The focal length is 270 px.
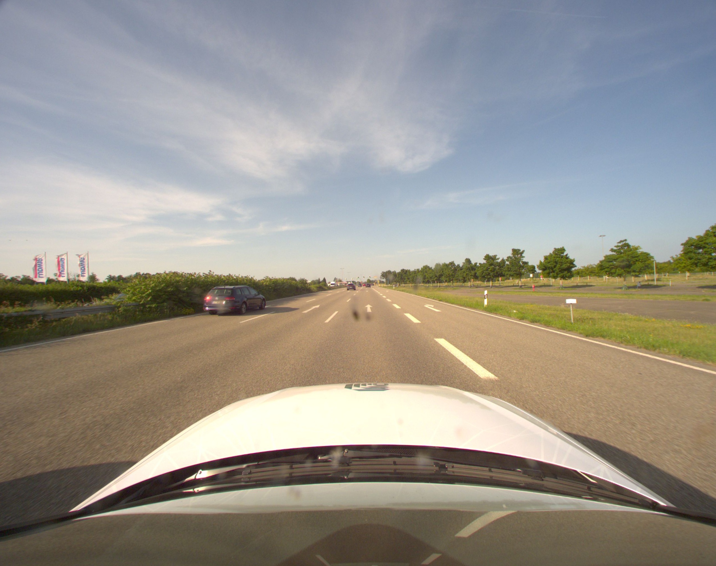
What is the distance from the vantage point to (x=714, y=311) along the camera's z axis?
1719cm

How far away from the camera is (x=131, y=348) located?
257 inches

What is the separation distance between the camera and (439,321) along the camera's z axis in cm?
1046

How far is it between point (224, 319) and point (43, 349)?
5.62 metres

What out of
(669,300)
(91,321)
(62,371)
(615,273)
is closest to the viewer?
(62,371)

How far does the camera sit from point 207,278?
17024 millimetres

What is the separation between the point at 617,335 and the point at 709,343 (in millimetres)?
1589

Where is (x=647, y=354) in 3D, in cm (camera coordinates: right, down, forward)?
(579, 147, 545)

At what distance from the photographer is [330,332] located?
854 cm

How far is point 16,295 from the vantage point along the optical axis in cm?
2161

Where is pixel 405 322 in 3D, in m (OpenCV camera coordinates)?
(1.62, 1.55, 10.22)

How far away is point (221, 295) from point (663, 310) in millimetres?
28325

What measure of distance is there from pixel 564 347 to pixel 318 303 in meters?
17.4

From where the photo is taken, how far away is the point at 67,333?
331 inches

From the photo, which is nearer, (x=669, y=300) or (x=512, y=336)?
(x=512, y=336)

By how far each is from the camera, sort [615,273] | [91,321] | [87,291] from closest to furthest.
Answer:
1. [91,321]
2. [87,291]
3. [615,273]

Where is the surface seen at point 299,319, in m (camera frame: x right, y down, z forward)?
(-2.78, 1.64, 11.79)

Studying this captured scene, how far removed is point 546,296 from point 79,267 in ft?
204

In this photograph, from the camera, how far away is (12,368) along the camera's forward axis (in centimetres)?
506

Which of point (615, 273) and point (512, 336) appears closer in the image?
point (512, 336)

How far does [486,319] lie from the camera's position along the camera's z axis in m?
10.9

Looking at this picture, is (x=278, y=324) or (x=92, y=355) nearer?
(x=92, y=355)

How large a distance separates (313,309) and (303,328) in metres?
6.93
